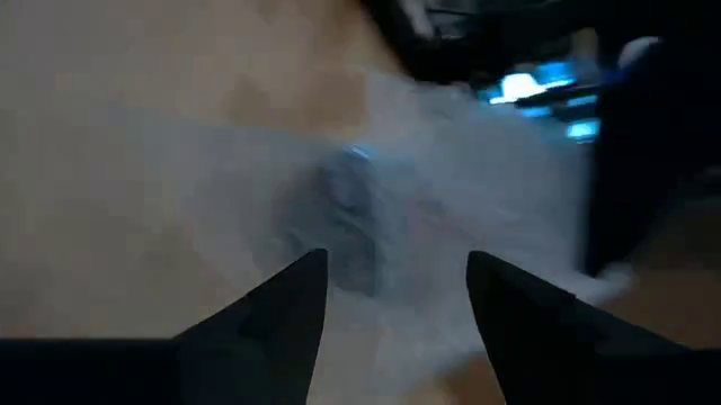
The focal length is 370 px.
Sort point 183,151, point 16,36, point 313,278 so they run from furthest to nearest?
point 183,151 > point 16,36 > point 313,278

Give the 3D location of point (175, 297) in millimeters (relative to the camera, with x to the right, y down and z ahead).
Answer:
(-112, 56, 216)

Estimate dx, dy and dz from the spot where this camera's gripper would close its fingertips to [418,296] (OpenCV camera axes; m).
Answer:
(0.023, 0.038, 0.115)

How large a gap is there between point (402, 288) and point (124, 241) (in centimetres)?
15.8

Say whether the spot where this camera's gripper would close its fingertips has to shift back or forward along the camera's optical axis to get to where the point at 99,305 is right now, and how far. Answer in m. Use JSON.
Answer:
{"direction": "forward", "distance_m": 0.071}

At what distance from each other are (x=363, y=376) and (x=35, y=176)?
192mm

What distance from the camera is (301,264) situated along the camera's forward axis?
0.092m

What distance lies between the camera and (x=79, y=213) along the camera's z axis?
0.587 ft

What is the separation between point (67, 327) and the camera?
0.551 ft

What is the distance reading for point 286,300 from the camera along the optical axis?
2.81 inches

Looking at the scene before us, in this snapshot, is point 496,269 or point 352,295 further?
point 352,295

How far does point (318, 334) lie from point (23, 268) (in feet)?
0.496

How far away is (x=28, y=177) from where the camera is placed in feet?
0.536

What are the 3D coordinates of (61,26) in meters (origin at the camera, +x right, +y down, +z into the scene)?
(-0.153, -0.090, 0.183)

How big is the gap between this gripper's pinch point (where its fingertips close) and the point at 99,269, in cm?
16.2

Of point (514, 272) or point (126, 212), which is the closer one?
point (514, 272)

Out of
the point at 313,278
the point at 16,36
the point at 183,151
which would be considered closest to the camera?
the point at 313,278

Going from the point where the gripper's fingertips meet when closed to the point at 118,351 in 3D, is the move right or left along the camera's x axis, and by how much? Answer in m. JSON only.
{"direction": "left", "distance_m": 0.034}

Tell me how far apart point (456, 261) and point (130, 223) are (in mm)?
193

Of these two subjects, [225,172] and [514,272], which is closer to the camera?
[514,272]

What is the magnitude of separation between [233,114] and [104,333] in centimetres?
16.7

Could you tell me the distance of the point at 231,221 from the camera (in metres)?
0.262

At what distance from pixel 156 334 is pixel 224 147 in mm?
131

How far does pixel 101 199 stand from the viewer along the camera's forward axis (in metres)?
0.188

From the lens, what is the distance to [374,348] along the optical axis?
0.211 metres

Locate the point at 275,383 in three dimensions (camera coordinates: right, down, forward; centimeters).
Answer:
(-1.5, 3.1, 6.3)

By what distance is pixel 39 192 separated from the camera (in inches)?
6.54
